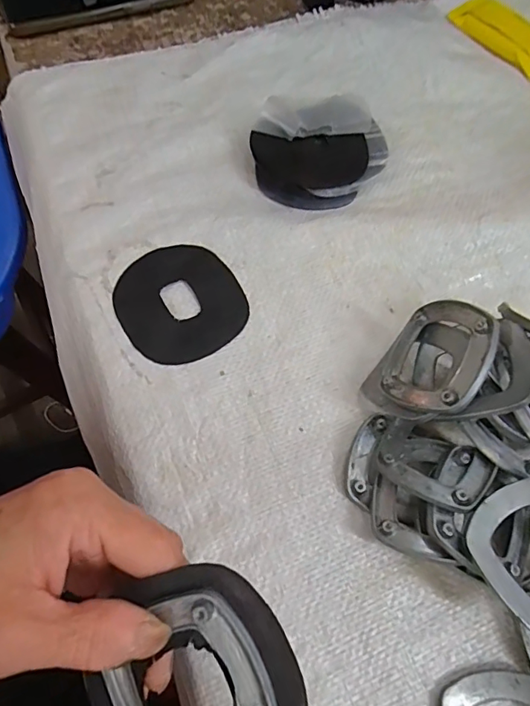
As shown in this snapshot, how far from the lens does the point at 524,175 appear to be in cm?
36.5

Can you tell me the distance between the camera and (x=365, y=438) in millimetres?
271

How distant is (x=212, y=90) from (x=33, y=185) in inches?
6.33

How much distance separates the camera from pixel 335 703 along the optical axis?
0.733ft

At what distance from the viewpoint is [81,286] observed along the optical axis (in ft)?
1.019

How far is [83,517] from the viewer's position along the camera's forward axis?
0.546 feet

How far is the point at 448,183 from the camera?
36.2 cm

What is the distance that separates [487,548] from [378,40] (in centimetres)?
41.1

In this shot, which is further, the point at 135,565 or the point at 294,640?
the point at 294,640

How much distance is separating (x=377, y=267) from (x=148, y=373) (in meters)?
0.166

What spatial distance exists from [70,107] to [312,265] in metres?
0.230

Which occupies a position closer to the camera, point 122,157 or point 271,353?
point 271,353

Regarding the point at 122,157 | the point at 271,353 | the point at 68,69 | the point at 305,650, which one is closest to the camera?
the point at 305,650

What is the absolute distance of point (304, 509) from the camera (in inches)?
10.17

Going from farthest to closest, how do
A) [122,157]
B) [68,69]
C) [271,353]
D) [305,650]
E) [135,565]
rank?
[68,69] → [122,157] → [271,353] → [305,650] → [135,565]

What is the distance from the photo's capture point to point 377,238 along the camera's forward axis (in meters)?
0.331

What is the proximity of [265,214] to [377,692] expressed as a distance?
0.941ft

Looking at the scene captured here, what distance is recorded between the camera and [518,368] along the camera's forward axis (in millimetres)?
240

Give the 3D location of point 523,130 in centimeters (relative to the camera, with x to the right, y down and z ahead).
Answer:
(20.7, -17.9, 38.7)

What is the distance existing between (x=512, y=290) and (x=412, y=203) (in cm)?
9.3

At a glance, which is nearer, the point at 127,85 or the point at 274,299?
the point at 274,299

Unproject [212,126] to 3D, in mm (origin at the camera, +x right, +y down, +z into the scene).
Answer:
(-41, -176, 375)

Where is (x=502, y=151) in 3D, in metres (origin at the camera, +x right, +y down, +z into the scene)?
(0.186, -0.158, 0.378)
